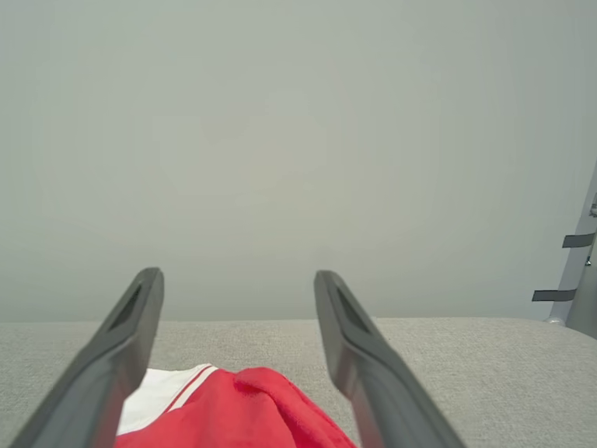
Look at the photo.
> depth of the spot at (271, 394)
220 millimeters.
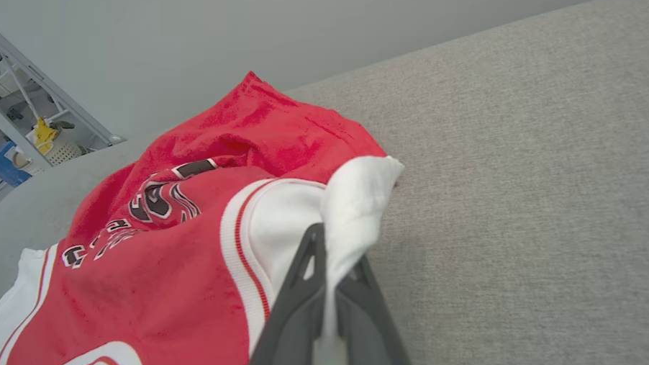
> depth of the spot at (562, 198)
188 millimeters.
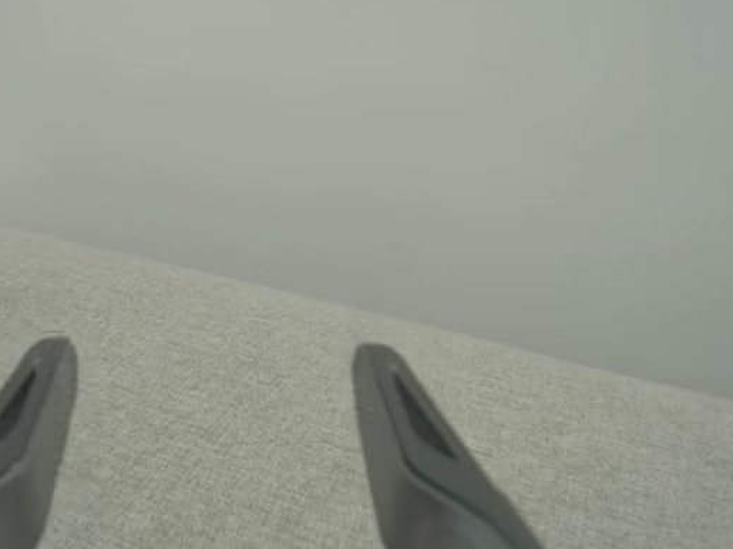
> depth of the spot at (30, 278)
316 millimeters.
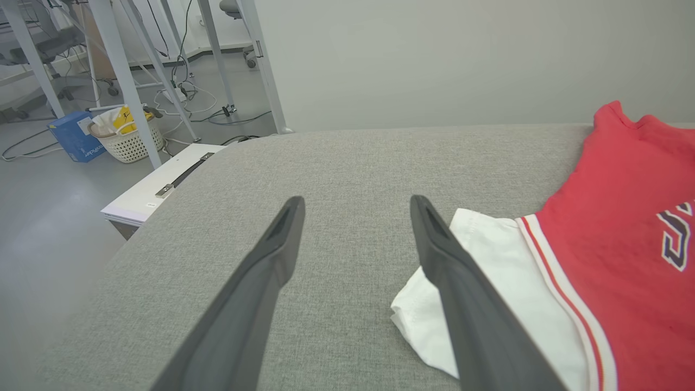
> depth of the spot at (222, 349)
55 millimeters.
